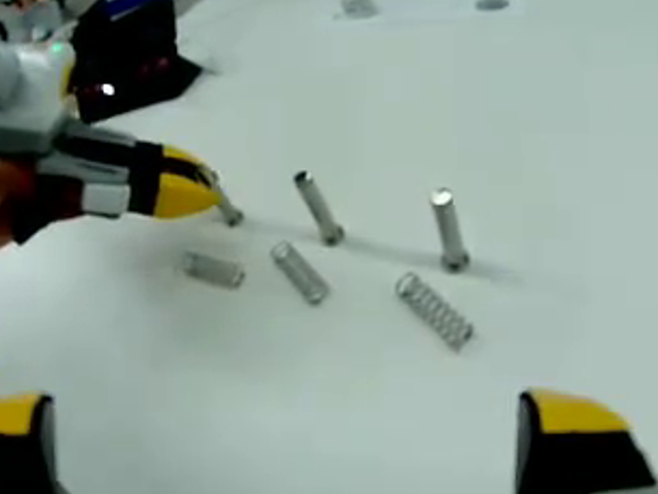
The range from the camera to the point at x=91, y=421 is 10.7 in.
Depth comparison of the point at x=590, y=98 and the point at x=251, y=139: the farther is the point at x=251, y=139.
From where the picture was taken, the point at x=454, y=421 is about 8.0 in away.
